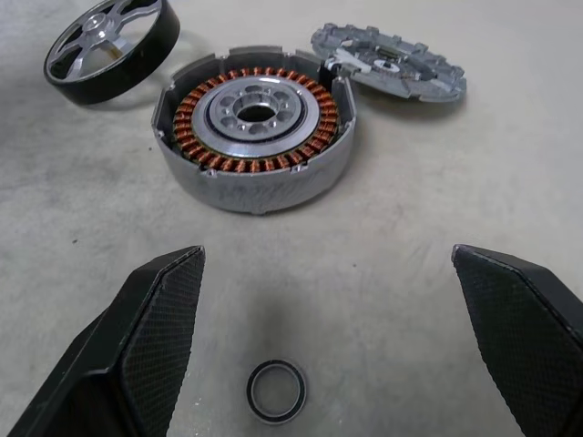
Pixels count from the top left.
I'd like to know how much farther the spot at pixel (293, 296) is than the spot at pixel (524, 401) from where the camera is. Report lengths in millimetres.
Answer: About 60 mm.
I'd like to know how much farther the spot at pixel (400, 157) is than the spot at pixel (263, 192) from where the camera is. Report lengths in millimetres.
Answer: About 29 mm.
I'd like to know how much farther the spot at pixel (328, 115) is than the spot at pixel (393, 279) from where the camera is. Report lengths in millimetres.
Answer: About 28 mm.
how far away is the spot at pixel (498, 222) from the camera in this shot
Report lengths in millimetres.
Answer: About 147 mm.
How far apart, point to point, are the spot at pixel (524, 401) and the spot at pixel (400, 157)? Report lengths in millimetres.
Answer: About 118 mm.
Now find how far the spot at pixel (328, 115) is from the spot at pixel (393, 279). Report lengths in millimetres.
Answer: About 77 mm.
